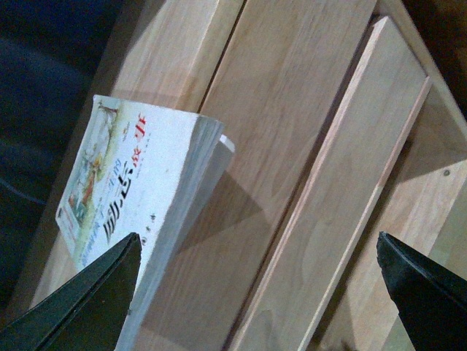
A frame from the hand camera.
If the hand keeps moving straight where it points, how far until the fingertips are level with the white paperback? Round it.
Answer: 3 inches
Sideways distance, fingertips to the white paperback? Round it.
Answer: 2 inches left
